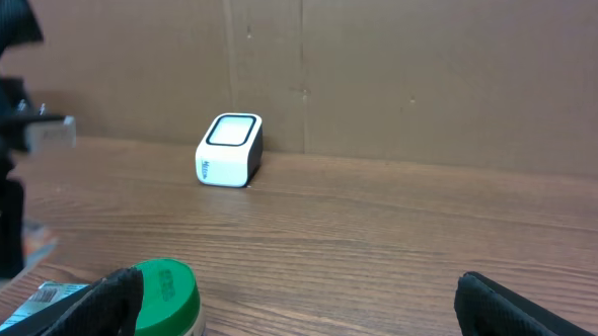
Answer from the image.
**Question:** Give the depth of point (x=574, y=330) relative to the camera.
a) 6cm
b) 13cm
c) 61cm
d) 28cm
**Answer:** a

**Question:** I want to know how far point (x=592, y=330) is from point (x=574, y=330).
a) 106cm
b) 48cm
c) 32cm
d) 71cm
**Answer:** c

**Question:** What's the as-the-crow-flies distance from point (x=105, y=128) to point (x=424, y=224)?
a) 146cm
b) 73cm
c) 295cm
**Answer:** b

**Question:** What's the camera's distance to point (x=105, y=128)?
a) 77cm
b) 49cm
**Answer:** a

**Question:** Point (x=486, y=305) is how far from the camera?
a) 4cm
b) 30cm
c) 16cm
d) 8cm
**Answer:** d

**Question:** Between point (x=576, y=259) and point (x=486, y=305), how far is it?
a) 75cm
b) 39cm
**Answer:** b

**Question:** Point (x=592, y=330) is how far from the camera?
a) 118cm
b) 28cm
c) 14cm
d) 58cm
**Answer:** b

